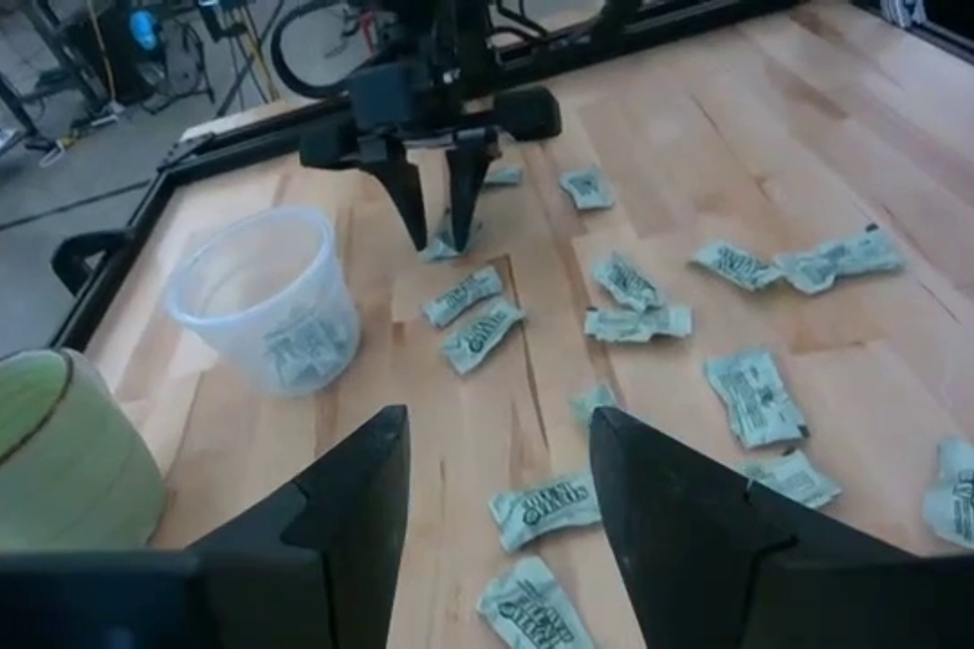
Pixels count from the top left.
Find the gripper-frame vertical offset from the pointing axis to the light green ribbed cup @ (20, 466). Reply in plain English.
The up/down move of the end effector in its own frame that lines it up with the light green ribbed cup @ (20, 466) is 0.085 m down.
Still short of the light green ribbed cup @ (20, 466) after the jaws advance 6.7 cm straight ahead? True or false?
true
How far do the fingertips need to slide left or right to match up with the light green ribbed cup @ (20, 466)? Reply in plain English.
Taken left-right from the claw, the light green ribbed cup @ (20, 466) is located 0.196 m to the left.
